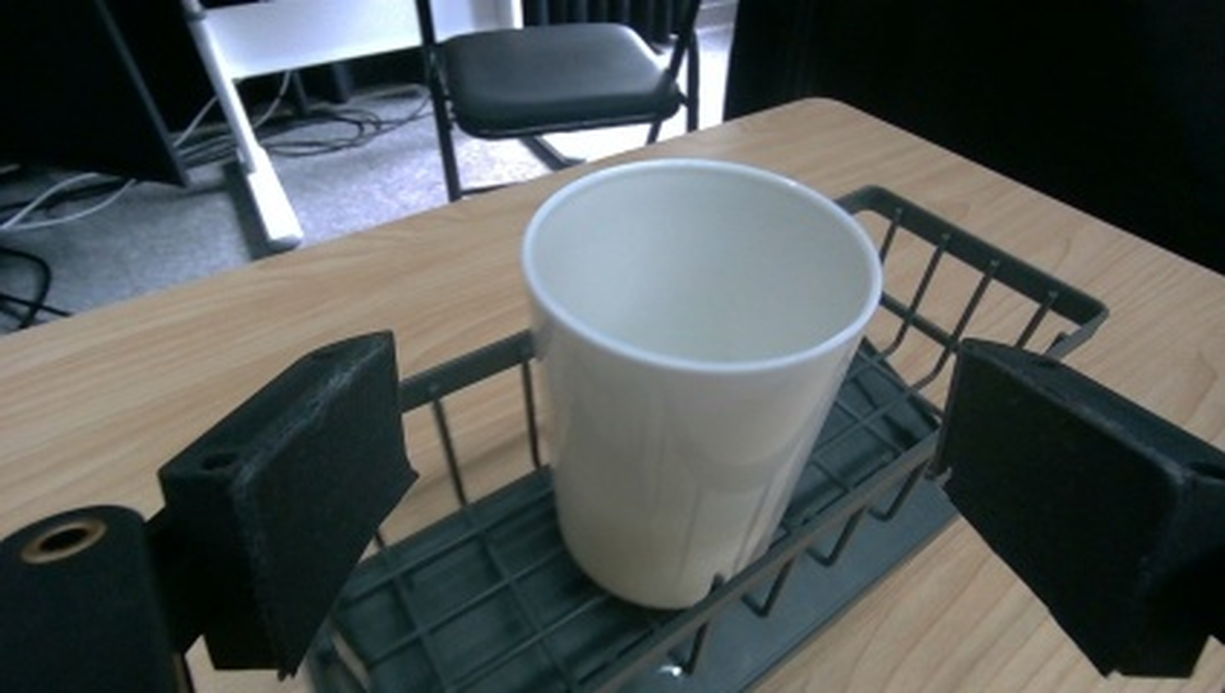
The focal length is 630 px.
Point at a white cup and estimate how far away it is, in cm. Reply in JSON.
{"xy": [703, 269], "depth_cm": 16.6}
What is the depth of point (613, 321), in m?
0.17
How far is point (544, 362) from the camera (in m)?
0.13
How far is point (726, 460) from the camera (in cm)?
12.1
